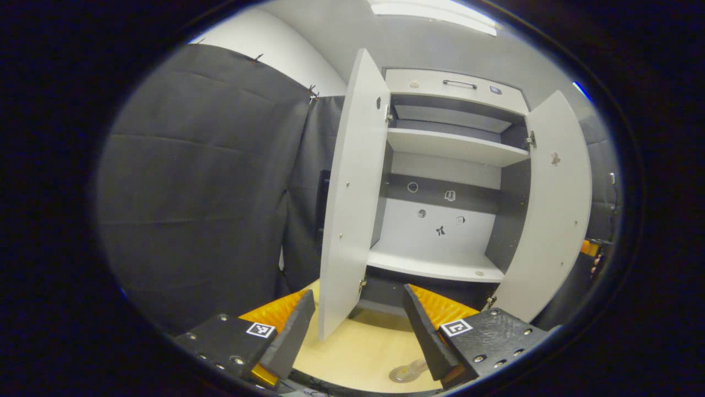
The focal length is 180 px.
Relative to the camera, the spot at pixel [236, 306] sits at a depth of seventy centimetres.
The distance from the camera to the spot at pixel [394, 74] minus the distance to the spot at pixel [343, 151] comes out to twenty centimetres.
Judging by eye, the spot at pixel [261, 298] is eighty-eight centimetres from the camera.
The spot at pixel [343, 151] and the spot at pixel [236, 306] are one hundred fourteen centimetres apart.
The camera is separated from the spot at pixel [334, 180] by twenty-seven centimetres.
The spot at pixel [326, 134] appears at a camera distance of one hundred ten centimetres.
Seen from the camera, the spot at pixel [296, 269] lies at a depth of one hundred nine centimetres.
